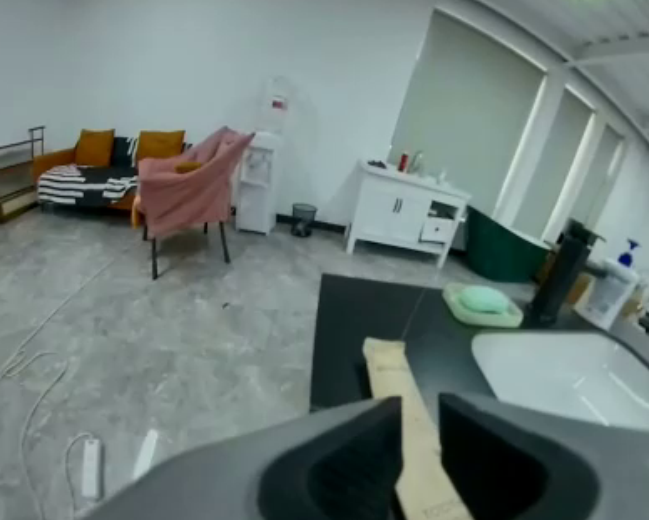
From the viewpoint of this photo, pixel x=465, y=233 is 2.34 metres away.
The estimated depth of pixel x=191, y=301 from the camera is 1.39 metres.
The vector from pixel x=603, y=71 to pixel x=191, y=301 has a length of 4.39 metres.
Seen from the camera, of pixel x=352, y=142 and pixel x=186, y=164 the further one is pixel x=352, y=142.
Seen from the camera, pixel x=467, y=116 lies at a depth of 2.13 metres.
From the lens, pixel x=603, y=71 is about 1.31 metres away.
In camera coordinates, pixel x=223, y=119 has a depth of 2.24 metres.
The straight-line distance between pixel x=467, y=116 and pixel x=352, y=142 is 1.24 metres.
